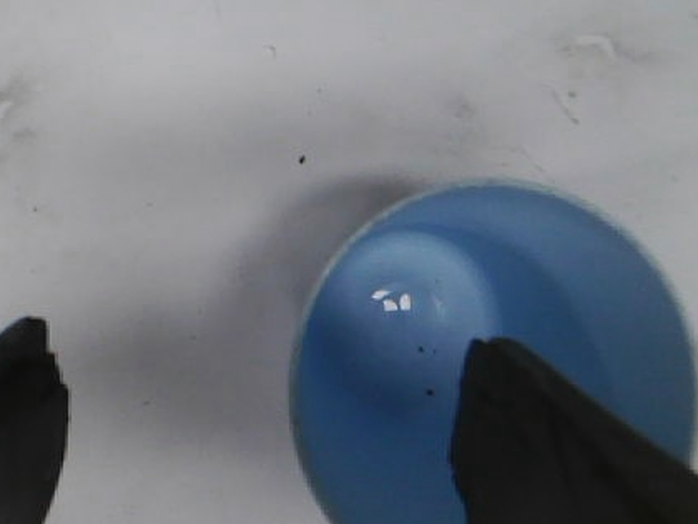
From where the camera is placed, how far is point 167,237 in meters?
0.224

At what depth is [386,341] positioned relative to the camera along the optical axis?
0.233 meters

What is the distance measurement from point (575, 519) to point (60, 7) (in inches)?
7.53

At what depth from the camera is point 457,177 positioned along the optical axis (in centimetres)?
23.6

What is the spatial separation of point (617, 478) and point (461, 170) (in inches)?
6.27

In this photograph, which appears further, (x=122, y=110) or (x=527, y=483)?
(x=122, y=110)

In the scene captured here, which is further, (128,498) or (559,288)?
(128,498)

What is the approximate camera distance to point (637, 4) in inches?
9.49

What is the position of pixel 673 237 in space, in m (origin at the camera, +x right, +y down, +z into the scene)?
(0.092, -0.008, 0.244)

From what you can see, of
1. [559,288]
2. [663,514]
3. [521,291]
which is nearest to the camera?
[663,514]

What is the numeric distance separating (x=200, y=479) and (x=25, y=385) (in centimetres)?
13.5

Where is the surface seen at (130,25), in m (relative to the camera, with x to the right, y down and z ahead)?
(-0.061, -0.066, 0.221)

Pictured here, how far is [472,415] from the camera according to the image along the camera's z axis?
0.118m

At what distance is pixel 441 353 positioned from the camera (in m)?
0.235

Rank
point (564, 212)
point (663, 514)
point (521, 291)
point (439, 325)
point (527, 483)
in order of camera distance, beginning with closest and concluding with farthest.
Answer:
1. point (663, 514)
2. point (527, 483)
3. point (564, 212)
4. point (521, 291)
5. point (439, 325)

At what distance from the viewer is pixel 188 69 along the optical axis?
22.4 cm

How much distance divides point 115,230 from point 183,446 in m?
0.062

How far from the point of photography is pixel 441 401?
23.5 centimetres

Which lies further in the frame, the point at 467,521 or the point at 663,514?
the point at 467,521

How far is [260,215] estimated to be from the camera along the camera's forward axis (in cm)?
22.7

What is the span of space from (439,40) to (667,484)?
17.3 cm

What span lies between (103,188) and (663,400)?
147mm

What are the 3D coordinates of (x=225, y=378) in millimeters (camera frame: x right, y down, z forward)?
(-34, 32, 227)
